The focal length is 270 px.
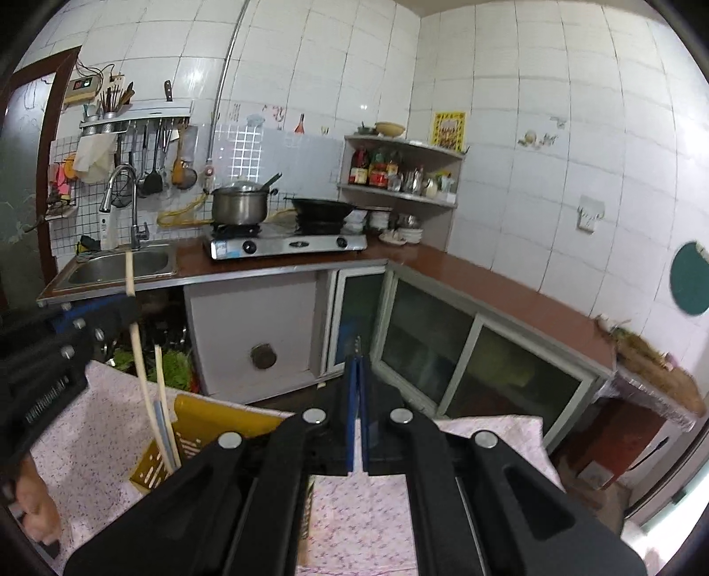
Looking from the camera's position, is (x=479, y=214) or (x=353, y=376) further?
(x=479, y=214)

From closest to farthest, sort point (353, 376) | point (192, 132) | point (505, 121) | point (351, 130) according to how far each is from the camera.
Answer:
point (353, 376) → point (192, 132) → point (505, 121) → point (351, 130)

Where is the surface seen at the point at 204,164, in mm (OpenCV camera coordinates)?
(-750, -628, 1096)

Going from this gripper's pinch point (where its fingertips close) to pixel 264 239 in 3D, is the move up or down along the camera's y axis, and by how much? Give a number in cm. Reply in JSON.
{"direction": "up", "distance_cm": 23.0}

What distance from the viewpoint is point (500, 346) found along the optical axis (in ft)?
2.997

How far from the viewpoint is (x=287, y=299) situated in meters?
1.140

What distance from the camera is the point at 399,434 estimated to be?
74 millimetres

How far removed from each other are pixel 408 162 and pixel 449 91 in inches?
24.66

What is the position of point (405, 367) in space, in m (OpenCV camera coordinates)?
(0.256, 0.396, 1.375)

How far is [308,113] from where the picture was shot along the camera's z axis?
1321 millimetres

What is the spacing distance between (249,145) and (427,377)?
4.893ft

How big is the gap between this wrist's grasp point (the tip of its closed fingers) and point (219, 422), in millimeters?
142

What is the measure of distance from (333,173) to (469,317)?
1.178 metres

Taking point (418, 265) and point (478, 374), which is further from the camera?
point (418, 265)

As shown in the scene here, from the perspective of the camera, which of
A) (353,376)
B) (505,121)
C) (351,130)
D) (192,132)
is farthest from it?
(351,130)

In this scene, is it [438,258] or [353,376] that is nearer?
[353,376]

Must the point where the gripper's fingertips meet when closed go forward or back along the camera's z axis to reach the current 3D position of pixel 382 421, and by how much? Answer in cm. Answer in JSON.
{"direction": "back", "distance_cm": 4.9}

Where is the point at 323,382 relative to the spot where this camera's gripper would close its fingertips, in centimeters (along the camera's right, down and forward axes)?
(-17.5, 45.1, 127.4)

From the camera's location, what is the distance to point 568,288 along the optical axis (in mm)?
1089

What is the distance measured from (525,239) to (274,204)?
1.404 meters

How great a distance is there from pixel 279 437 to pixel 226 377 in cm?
119.0

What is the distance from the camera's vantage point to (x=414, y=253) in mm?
1517

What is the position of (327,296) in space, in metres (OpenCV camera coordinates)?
(-0.124, 0.024, 1.186)

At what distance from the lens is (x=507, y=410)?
90.3cm

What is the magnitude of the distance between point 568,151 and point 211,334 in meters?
1.880

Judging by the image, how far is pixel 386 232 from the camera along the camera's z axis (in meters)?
1.663

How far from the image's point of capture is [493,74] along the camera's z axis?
112.9 centimetres
